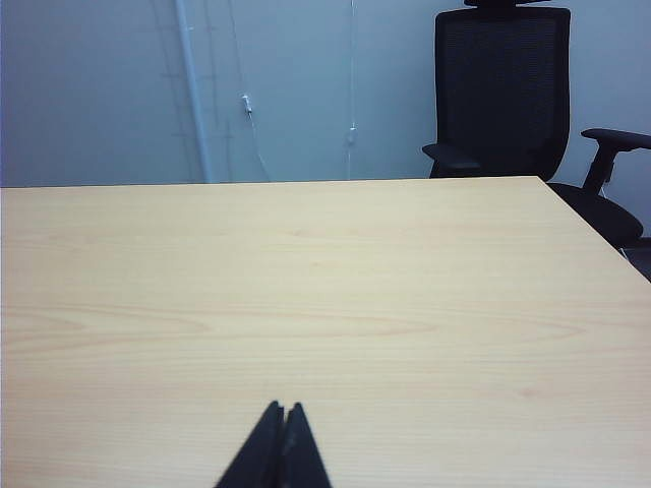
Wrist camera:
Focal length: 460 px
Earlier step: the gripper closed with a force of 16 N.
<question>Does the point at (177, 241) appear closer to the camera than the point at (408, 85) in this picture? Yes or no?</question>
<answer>Yes.</answer>
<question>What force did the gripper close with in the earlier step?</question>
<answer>The gripper closed with a force of 16 N.</answer>
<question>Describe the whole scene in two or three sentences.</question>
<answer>A bare, light wood-grain tabletop fills most of the view, with the dark tips of a gripper at the bottom edge. Behind the table on the right is a black chair with a mesh back and armrests. The wall in the background is bluish-grey, with a pipe and thin cords running along it.</answer>
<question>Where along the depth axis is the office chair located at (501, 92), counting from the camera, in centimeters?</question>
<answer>143 centimetres.</answer>
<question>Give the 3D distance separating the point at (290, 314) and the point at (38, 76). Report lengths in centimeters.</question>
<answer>189 centimetres.</answer>
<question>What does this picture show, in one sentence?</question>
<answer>It shows an empty light wooden table seen from behind a dark gripper, with a black chair and a bluish wall beyond it.</answer>
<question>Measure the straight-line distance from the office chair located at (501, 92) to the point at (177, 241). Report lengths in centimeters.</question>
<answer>122 centimetres.</answer>
